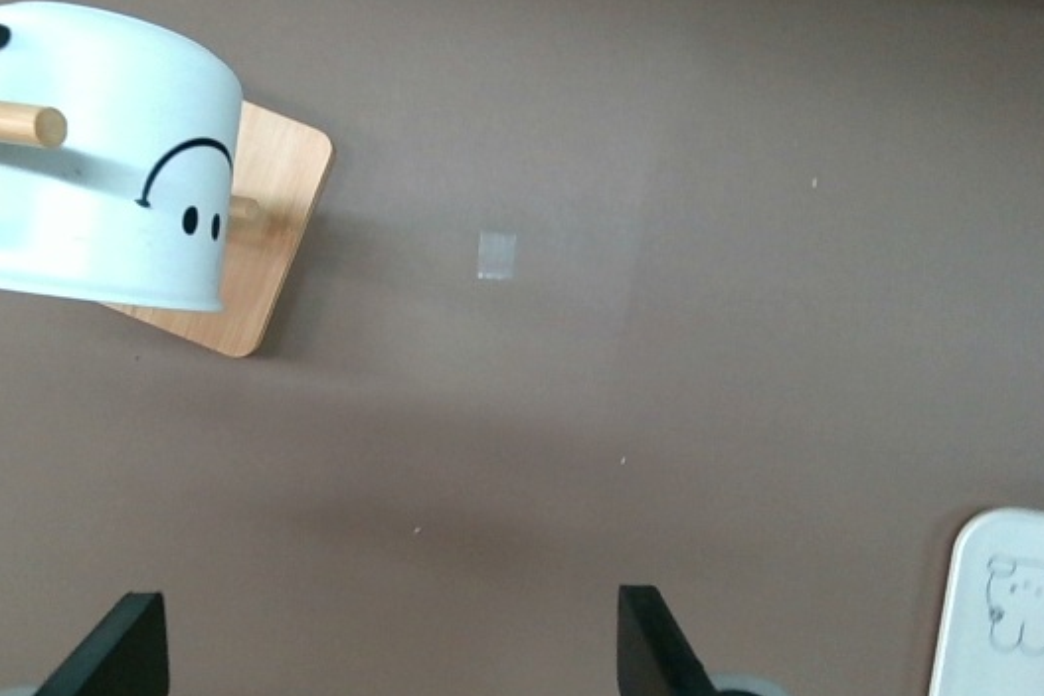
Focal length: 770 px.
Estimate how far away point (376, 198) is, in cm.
50.9
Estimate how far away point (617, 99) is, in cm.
50.5
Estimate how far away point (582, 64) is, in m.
0.50
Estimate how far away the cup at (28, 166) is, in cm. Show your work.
Physical size ≈ 8.7 cm
Opposite edges: (16, 288), (45, 3)
Size in the image = √((45 − 16)² + (288 − 3)²) = 286 px
Depth = focal length × physical size / size in the image = 770 × 8.7 / 286 = 23.4 cm
